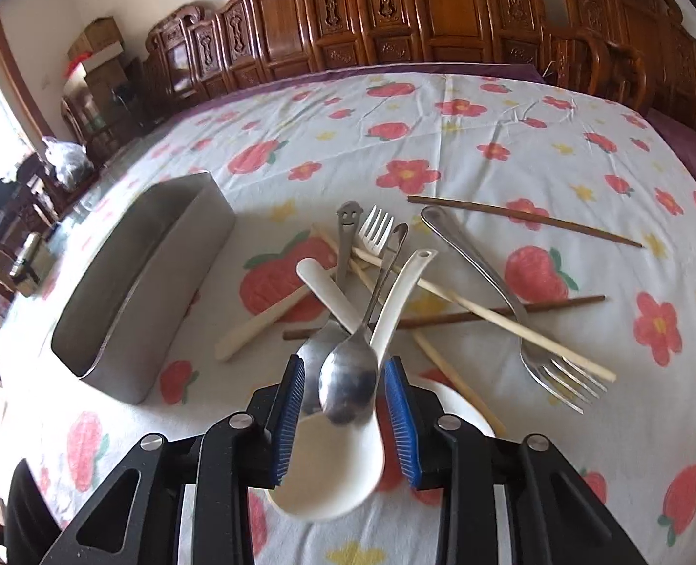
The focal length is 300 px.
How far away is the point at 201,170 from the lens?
381 millimetres

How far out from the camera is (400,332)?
0.555 ft

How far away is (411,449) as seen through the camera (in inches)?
2.74

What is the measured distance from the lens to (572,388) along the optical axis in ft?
0.404

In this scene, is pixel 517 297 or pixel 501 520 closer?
pixel 501 520

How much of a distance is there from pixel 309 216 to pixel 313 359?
13.3 centimetres

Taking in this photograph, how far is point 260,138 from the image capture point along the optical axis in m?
0.393

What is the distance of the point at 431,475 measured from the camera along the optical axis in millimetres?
60

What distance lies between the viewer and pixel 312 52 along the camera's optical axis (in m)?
0.988

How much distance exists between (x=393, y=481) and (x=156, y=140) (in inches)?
35.88

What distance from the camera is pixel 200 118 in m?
0.603

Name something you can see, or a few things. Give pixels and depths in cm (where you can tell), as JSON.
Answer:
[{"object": "white ceramic spoon", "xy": [342, 465], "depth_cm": 11.9}, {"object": "pale chopstick", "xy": [469, 304], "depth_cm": 16.1}, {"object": "tray", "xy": [117, 313]}, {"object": "metal fork", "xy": [557, 372], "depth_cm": 13.1}, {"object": "white fork", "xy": [376, 228], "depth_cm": 21.2}]

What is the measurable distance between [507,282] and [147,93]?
2.152 meters

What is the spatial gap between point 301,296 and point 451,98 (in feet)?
1.193

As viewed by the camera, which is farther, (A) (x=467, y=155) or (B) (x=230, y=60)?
(B) (x=230, y=60)

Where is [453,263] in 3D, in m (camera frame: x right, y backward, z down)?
(0.070, -0.189, -0.013)

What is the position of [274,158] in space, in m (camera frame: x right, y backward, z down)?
(-0.088, -0.336, -0.150)

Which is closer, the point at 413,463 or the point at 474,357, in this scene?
the point at 413,463
